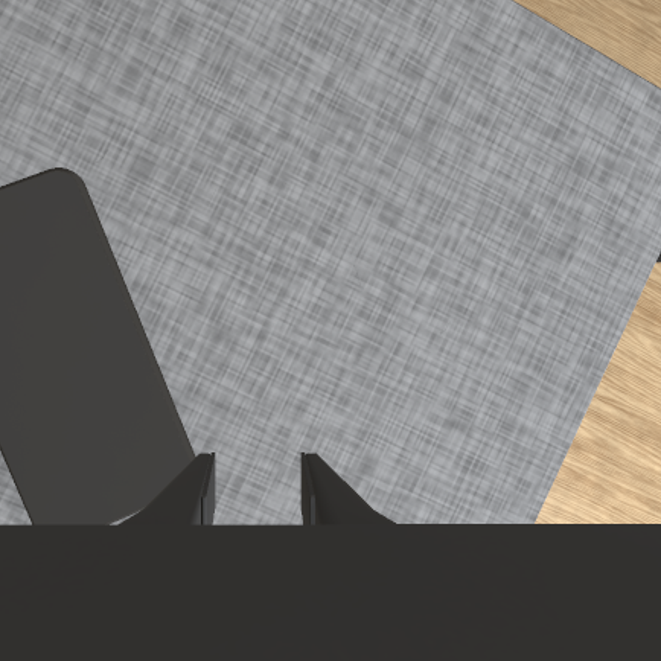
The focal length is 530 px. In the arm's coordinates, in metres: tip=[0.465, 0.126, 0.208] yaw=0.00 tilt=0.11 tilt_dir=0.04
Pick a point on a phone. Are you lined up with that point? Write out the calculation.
Phone: pixel (54, 349)
Spot straight below the gripper: (225, 352)
Gap right in the picture ~ -0.068 m
Gap up in the picture ~ 0.004 m
Picture right, in the arm's axes = (cos(yaw), sin(yaw)) = (cos(0.00), sin(0.00)) = (1.000, 0.000)
Picture up, in the arm's axes = (-sin(yaw), cos(yaw)) = (0.000, 1.000)
Move = gap right * picture right + gap up * picture up = -0.068 * (1.000, 0.000) + 0.004 * (0.000, 1.000) = (-0.068, 0.004) m
New position = tip + move = (0.465, 0.126) + (-0.068, 0.004) = (0.397, 0.130) m
Distance to move = sqrt((-0.068)**2 + 0.004**2) = 0.068 m
Lined up (within 0.02 m)? 0.068 >= 0.02, so no
